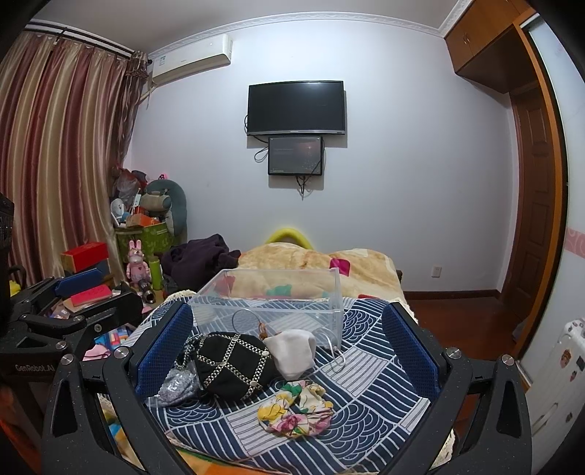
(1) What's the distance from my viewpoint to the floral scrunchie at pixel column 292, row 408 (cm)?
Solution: Depth: 21.9 centimetres.
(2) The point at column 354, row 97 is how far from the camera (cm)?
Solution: It's about 141.4 centimetres away.
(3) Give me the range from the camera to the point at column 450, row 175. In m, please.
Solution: The depth is 1.410 metres.
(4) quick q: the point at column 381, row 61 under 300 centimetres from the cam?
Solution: yep
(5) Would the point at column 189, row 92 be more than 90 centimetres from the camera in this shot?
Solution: yep
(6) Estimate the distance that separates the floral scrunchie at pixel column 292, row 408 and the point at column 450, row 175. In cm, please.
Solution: About 192.2 centimetres.
